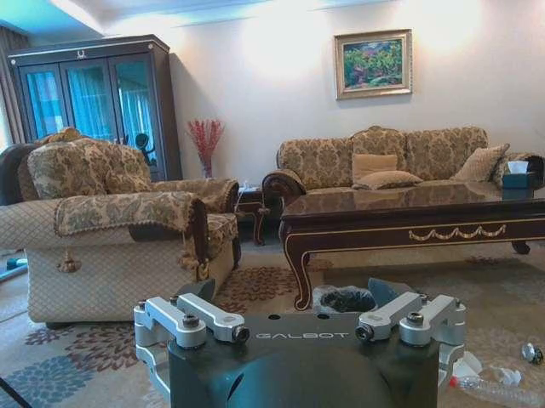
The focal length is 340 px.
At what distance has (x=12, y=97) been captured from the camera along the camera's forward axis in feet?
11.416

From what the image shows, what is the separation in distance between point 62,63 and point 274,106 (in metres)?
2.216

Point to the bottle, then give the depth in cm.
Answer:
(498, 392), 102.9 cm

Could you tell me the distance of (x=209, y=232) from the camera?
5.812 ft

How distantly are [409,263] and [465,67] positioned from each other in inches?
95.09

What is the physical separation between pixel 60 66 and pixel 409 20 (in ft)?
11.887

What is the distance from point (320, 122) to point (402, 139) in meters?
0.871

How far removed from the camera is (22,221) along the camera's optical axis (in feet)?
4.812

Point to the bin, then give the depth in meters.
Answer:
(345, 299), 1.302 meters

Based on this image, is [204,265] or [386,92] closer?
[204,265]

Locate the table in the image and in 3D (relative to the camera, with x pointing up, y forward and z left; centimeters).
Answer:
(409, 224), at (-7.9, 162.6, -65.6)

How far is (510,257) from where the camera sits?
7.439 feet

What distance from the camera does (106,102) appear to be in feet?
11.349

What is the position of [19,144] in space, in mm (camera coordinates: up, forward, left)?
(301, 1563, 1200)

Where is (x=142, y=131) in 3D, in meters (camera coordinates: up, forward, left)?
(0.811, 3.495, 1.376)

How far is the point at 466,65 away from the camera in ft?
11.335

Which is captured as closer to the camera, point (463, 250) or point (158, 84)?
point (463, 250)

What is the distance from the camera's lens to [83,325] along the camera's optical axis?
5.668ft

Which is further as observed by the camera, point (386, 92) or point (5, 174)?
point (386, 92)

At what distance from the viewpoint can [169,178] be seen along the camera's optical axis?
11.374 feet
